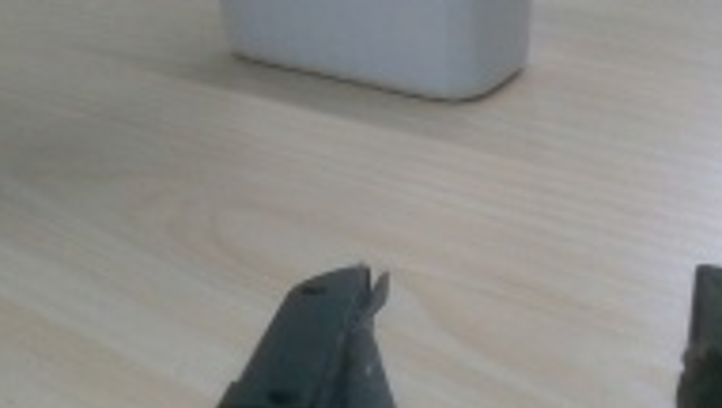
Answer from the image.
From the lens, the surface at column 500, row 153 is about 31.4 cm away.
The segment joining the surface at column 300, row 141 and the surface at column 66, row 205 has a length of 8.9 cm.
The depth of the surface at column 447, row 209 is 28.0 cm.
Looking through the camera, the surface at column 300, row 141 is about 33.3 cm away.
Measured from the camera, the closer of the surface at column 614, row 243 and the surface at column 126, row 175 is the surface at column 614, row 243.
From the lens, the surface at column 175, row 360 is about 22.2 cm away.
The distance separating the surface at column 614, row 243 and the surface at column 126, row 175 is roughly 17.8 cm.
The distance between the lens and the surface at column 66, row 205 is 30.0 cm.
